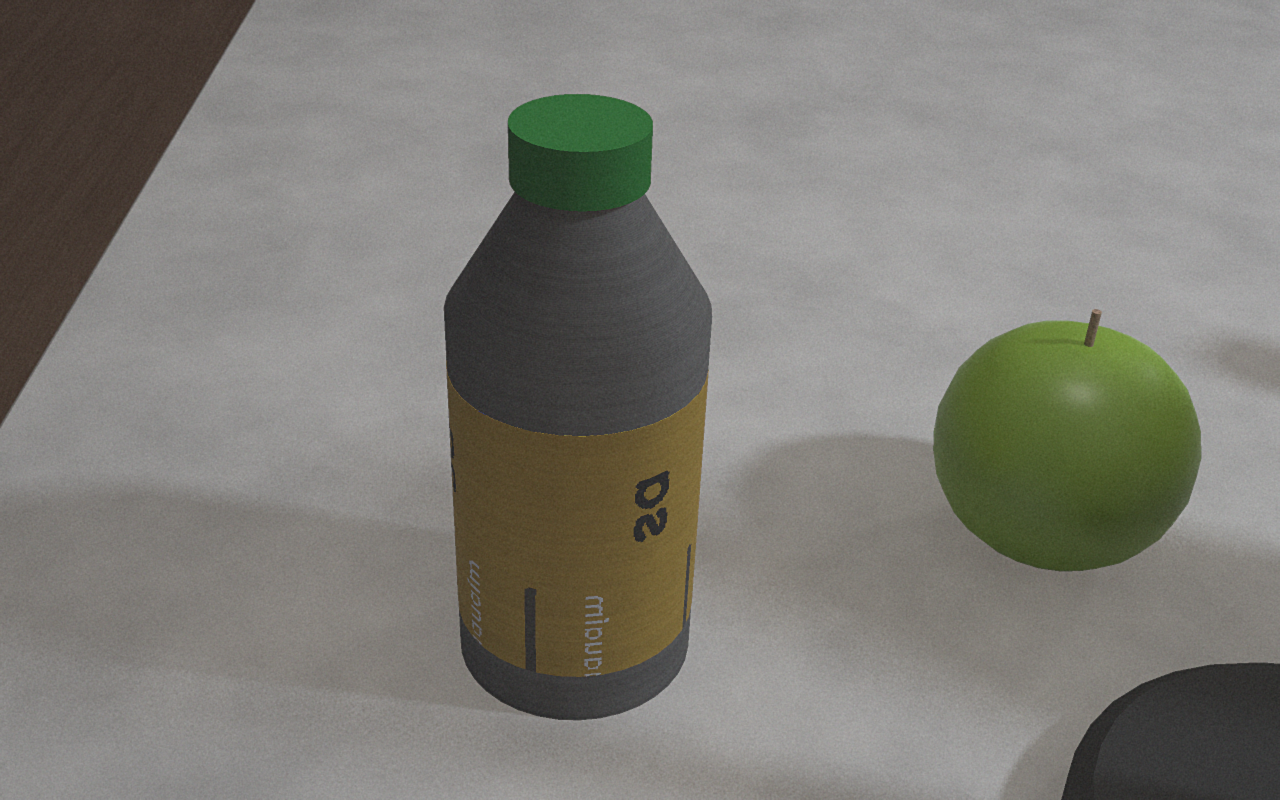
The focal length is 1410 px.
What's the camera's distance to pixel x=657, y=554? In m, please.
0.327 metres
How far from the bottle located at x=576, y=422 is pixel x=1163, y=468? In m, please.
0.162 metres
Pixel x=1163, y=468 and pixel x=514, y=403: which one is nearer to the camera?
Pixel x=514, y=403
